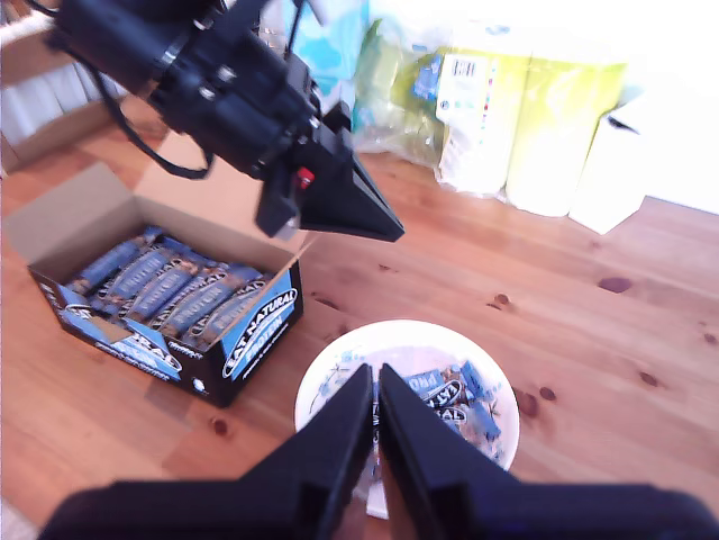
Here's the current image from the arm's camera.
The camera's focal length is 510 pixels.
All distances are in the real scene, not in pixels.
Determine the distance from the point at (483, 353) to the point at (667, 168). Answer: roughly 0.454 meters
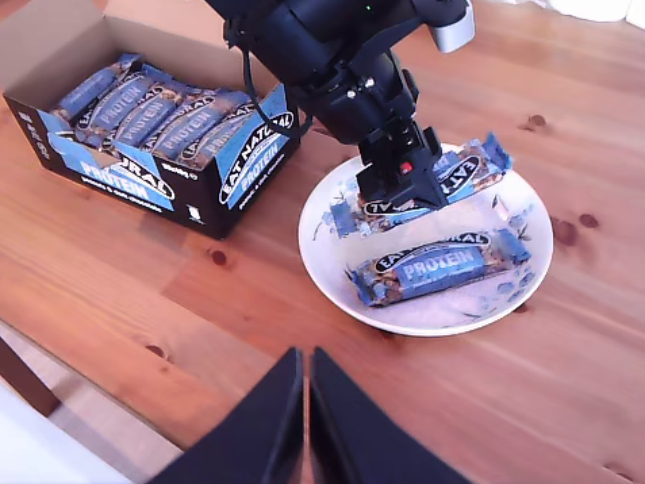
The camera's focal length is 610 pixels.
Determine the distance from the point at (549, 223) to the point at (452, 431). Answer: roughly 0.175 meters
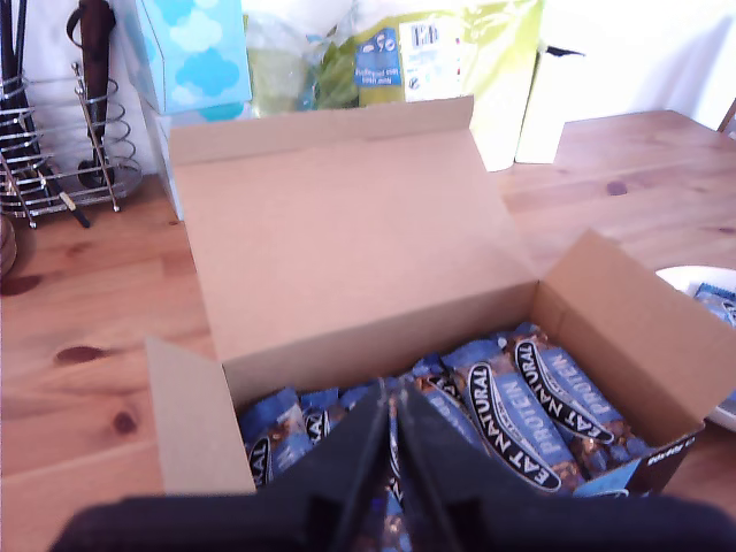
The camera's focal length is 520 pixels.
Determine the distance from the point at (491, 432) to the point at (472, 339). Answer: roughly 0.093 meters
